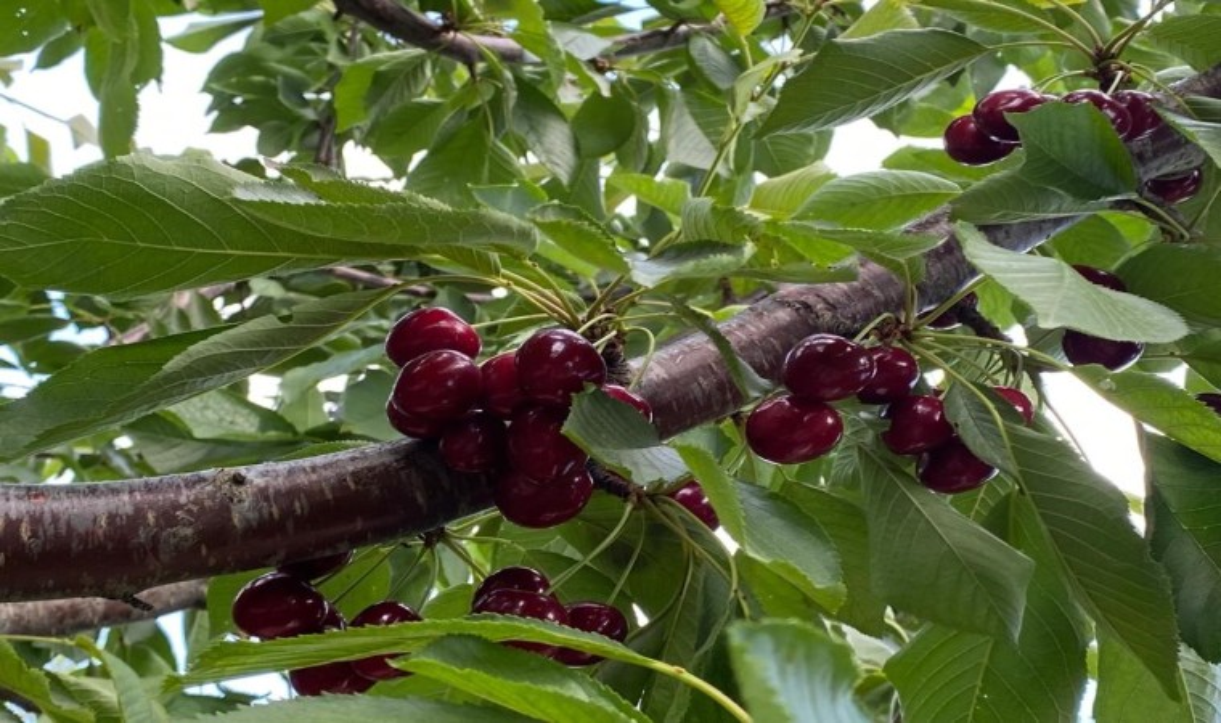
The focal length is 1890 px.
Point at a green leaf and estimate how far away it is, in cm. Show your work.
Pixel: (1099, 551)
Endpoints: (1016, 426), (1173, 693)
Apparent size = √((1173 − 1016)² + (693 − 426)²) = 310 px
Actual size ≈ 7.4 cm
Distance from the camera = focal length × actual size ÷ apparent size = 1890 × 7.4 ÷ 310 = 45.1 cm
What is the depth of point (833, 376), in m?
0.473
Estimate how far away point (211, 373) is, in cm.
43.8
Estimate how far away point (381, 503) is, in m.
0.425
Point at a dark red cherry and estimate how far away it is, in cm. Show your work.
Pixel: (826, 368)
Endpoints: (781, 373), (873, 363)
Apparent size = √((873 − 781)² + (373 − 363)²) = 93 px
Actual size ≈ 2.3 cm
Distance from the camera = focal length × actual size ÷ apparent size = 1890 × 2.3 ÷ 93 = 46.7 cm
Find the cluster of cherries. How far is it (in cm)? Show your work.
Pixel: (502, 410)
Endpoints: (392, 330), (592, 477)
Apparent size = √((592 − 392)² + (477 − 330)²) = 248 px
Actual size ≈ 5.8 cm
Distance from the camera = focal length × actual size ÷ apparent size = 1890 × 5.8 ÷ 248 = 44.2 cm
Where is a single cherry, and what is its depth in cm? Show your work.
Pixel: (792, 429)
Endpoints: (746, 431), (842, 428)
Apparent size = √((842 − 746)² + (431 − 428)²) = 96 px
Actual size ≈ 2.4 cm
Distance from the camera = focal length × actual size ÷ apparent size = 1890 × 2.4 ÷ 96 = 47.2 cm
